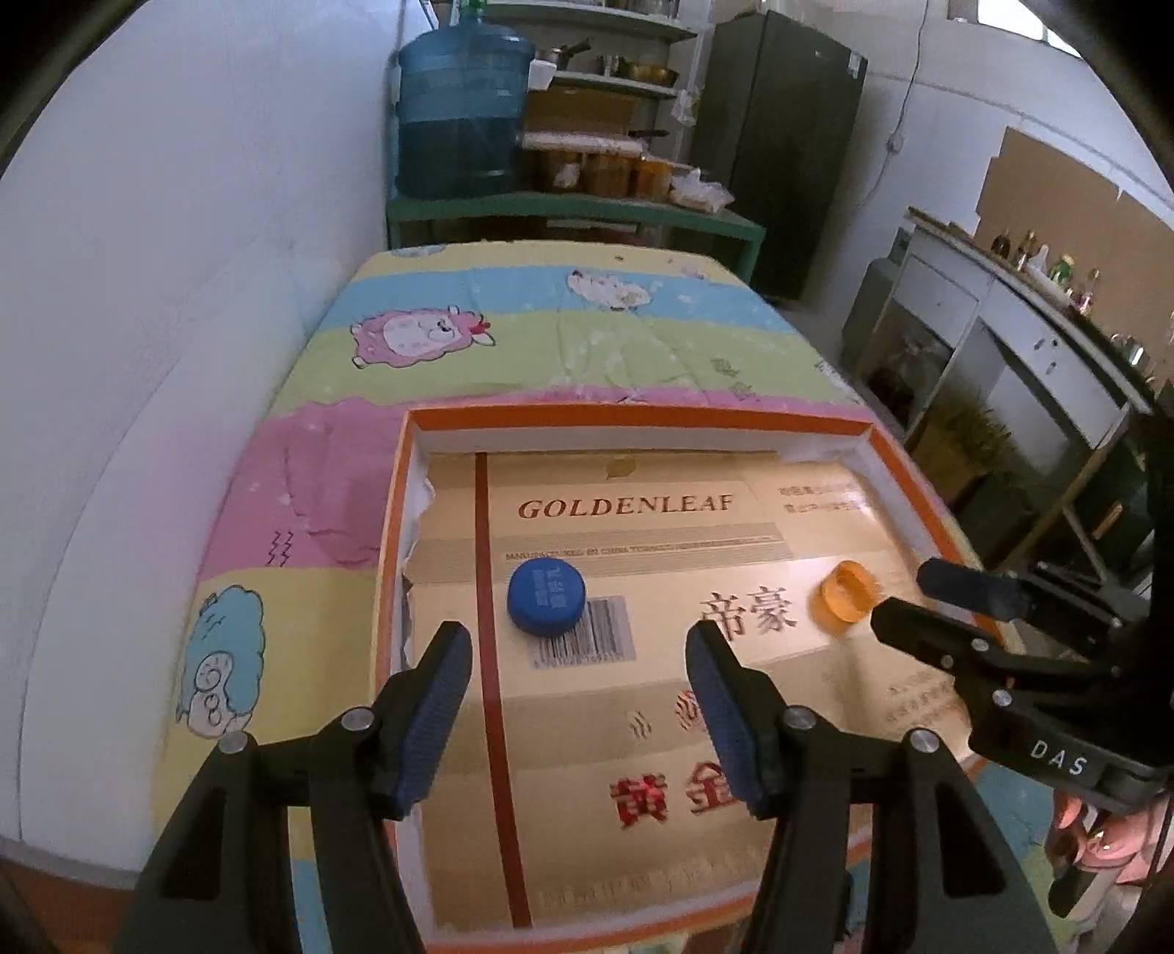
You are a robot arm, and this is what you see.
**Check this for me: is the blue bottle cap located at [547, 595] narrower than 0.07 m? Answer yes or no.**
yes

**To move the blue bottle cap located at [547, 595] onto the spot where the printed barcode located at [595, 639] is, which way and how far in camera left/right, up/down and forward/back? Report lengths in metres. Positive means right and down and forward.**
+0.018, +0.018, +0.004

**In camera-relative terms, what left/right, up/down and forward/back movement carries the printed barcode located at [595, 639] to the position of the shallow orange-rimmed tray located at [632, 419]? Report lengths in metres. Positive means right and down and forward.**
+0.022, -0.099, +0.067

